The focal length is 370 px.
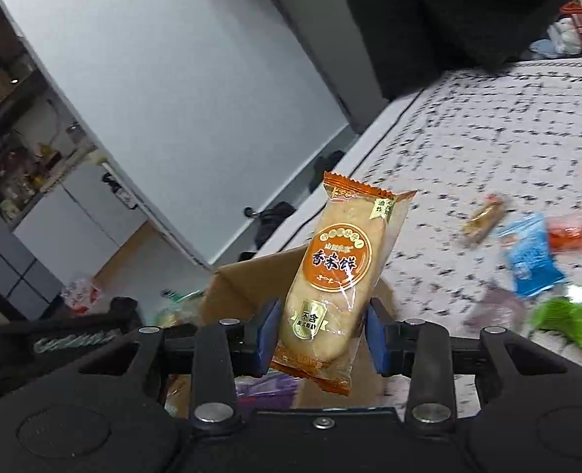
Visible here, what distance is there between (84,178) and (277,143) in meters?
1.448

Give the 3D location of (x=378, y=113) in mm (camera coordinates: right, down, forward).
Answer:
(364, -519, 1476)

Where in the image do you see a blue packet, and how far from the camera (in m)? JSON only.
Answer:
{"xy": [532, 257], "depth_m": 0.233}

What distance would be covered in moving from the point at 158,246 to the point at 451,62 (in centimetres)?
196.7

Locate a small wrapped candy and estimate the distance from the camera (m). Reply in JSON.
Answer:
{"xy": [485, 217], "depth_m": 0.295}

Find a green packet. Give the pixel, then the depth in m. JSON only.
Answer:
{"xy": [574, 312], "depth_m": 0.176}

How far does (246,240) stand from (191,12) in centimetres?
92.7

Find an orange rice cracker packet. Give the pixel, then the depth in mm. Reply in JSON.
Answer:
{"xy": [338, 277], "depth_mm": 134}

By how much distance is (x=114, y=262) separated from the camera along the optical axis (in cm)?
233.5

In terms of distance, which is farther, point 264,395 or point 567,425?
point 264,395

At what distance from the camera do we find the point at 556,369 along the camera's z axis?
0.064m

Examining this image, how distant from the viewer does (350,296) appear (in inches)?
5.07

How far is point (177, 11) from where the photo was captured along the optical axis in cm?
116.3

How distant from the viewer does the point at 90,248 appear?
2.251m

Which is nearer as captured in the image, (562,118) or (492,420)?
(492,420)

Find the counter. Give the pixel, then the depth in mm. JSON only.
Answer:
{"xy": [561, 128], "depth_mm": 307}

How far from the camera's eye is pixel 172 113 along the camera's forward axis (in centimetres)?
125.5

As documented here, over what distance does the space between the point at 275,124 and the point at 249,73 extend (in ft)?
0.781

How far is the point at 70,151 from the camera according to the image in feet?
7.667

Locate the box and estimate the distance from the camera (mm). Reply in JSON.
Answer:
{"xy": [254, 287], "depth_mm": 347}

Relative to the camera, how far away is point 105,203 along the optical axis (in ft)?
7.370

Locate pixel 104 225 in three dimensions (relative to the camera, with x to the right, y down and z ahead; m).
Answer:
(-1.255, -0.062, 2.275)

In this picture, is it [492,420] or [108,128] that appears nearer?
[492,420]
